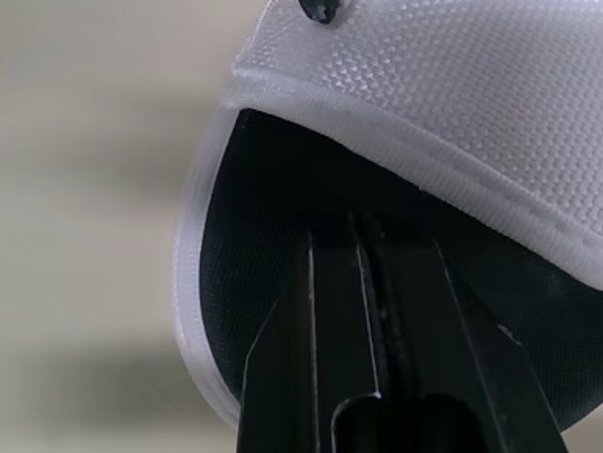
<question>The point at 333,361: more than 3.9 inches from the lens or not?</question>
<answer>no</answer>
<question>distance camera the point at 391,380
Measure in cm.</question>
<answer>6</answer>
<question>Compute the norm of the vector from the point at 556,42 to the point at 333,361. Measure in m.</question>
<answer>0.06</answer>
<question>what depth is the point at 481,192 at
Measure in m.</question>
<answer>0.09</answer>
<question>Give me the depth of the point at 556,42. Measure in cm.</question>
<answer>9</answer>
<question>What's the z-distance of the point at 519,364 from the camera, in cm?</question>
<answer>7</answer>
